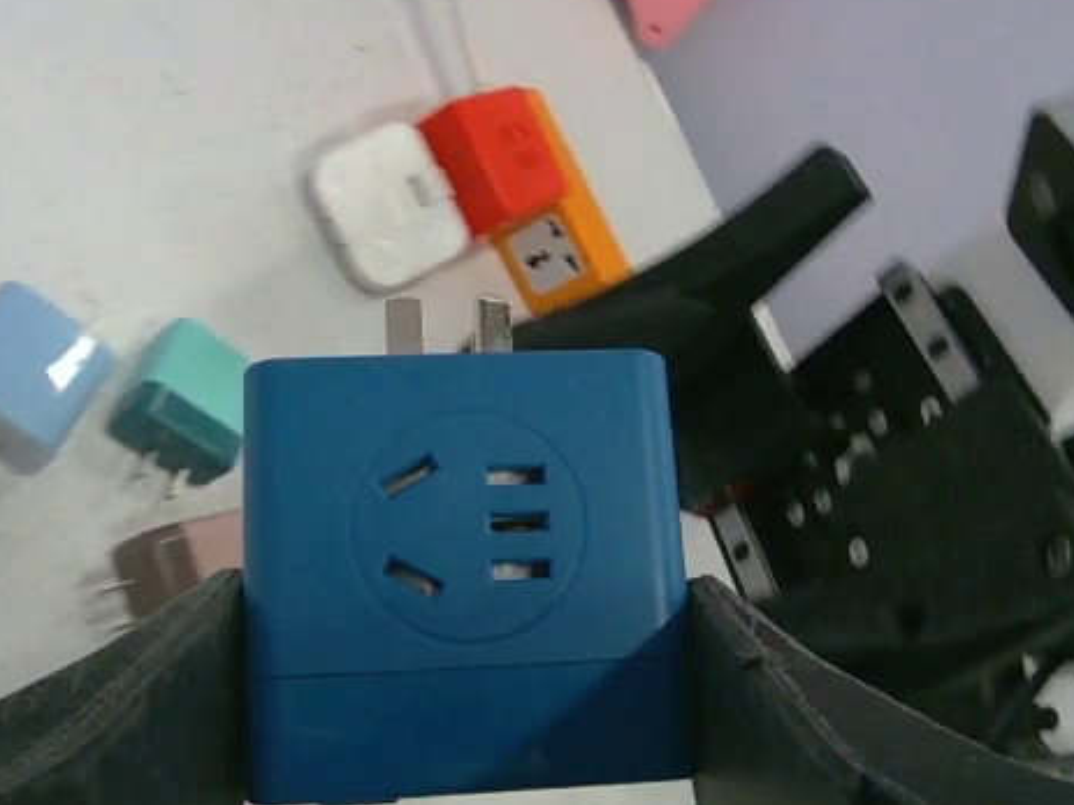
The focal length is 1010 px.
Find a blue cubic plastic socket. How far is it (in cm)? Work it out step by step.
Position in the image: (467, 588)
Endpoints: (245, 584), (683, 570)
Span in pixels = √((683 - 245)² + (584 - 570)²) = 438 px
Real span ≈ 5.7 cm
Depth = focal length · real span / span in pixels = 1010 · 5.7 / 438 = 13.1 cm
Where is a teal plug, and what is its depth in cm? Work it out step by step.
Position in the image: (182, 409)
Endpoints: (158, 468), (223, 339)
Span in pixels = √((223 - 158)² + (468 - 339)²) = 144 px
Real span ≈ 5.1 cm
Depth = focal length · real span / span in pixels = 1010 · 5.1 / 144 = 35.8 cm
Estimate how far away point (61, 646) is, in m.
0.32
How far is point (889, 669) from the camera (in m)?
0.23
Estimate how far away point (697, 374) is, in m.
0.31
